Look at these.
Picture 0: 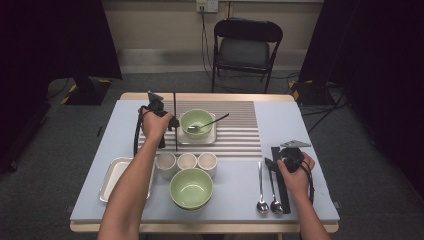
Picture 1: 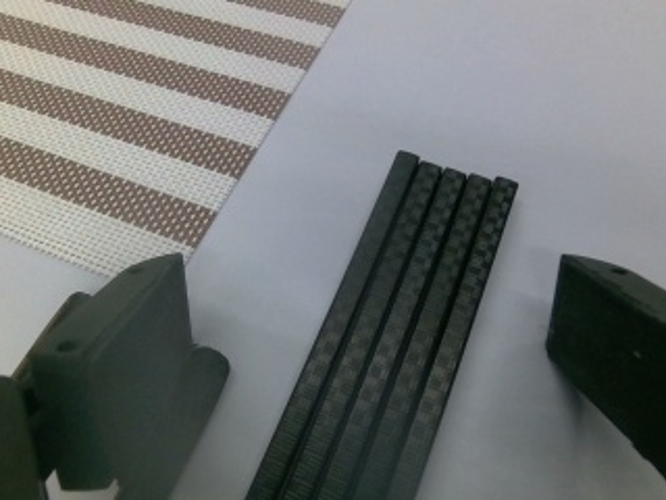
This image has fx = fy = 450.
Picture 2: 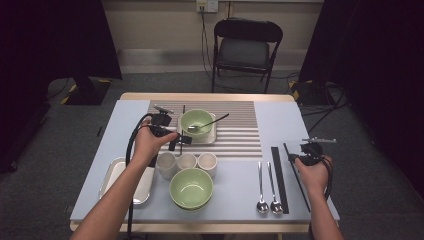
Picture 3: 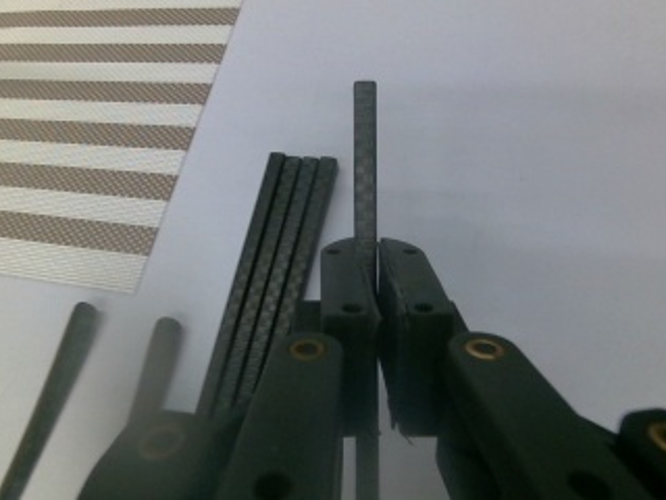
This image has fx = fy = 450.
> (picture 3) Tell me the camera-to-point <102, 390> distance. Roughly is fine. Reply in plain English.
The camera sees point <102, 390> at a depth of 14 centimetres.
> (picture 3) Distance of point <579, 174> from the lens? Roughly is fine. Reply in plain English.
In camera coordinates, point <579, 174> has a depth of 15 centimetres.
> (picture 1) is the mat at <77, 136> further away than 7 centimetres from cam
yes
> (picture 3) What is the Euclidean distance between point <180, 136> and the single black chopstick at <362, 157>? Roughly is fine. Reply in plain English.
Straight-line distance, point <180, 136> to the single black chopstick at <362, 157>: 10 centimetres.
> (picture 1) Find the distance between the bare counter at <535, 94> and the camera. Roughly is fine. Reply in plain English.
From the lens, the bare counter at <535, 94> is about 14 centimetres away.
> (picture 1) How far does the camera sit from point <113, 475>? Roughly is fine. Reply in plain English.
From where the picture was taken, point <113, 475> is about 6 centimetres away.
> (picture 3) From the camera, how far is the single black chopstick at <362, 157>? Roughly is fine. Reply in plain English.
The single black chopstick at <362, 157> is at a depth of 11 centimetres.
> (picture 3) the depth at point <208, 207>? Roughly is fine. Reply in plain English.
Looking through the camera, point <208, 207> is about 17 centimetres away.
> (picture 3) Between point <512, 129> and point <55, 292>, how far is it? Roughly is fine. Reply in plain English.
Taking depth into account, point <55, 292> and point <512, 129> are 17 centimetres apart.
